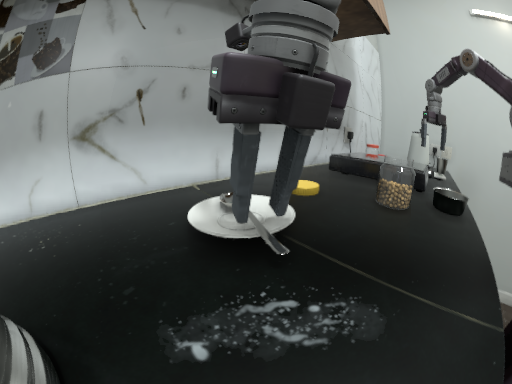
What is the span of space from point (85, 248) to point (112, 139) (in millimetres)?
249

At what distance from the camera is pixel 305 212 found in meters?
0.321

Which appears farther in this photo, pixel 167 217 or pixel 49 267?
pixel 167 217

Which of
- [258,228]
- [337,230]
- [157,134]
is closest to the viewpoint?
[258,228]

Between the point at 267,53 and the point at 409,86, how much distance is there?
1.650 m

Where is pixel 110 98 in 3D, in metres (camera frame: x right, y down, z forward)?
(-0.305, -0.196, 0.304)

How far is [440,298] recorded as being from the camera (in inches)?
4.24

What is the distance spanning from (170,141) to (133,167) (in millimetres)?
105

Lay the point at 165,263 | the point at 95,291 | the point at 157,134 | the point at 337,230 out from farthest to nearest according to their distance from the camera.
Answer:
the point at 157,134, the point at 337,230, the point at 165,263, the point at 95,291

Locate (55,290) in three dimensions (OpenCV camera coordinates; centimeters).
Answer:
(-20.1, 9.9, 10.6)

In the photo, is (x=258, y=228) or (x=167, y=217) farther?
(x=167, y=217)

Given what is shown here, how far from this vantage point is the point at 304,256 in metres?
0.203

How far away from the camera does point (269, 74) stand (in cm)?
11.3

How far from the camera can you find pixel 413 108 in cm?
106.6

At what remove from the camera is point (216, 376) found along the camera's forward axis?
78 millimetres

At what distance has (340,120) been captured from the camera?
15.9cm

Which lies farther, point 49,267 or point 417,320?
point 49,267

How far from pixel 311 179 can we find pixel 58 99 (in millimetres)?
665

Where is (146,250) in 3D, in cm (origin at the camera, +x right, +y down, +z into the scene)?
(-13.0, 6.9, 20.3)

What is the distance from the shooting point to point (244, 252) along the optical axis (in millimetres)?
212

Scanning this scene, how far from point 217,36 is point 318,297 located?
58.9 cm

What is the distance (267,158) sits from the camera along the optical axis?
2.040 ft

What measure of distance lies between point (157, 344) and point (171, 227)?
0.185 m
